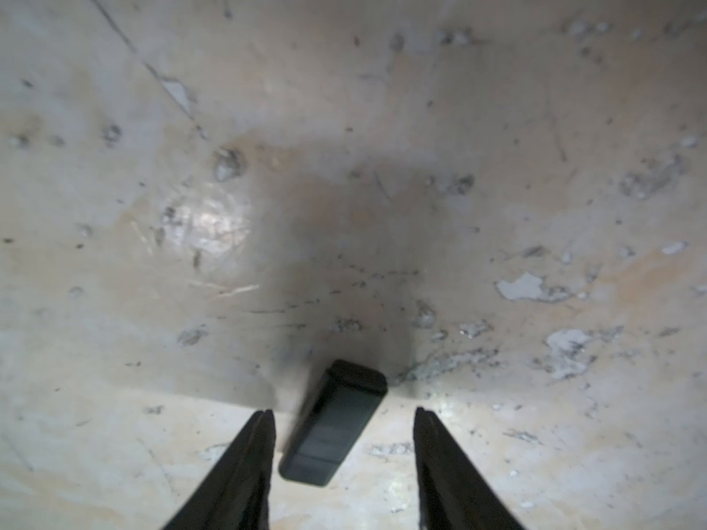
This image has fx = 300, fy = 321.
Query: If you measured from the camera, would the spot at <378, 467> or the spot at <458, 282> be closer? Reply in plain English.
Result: The spot at <458, 282> is closer to the camera.
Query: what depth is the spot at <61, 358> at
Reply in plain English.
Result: It's about 3.2 inches away.
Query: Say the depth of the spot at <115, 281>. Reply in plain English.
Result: That's 2.9 inches.
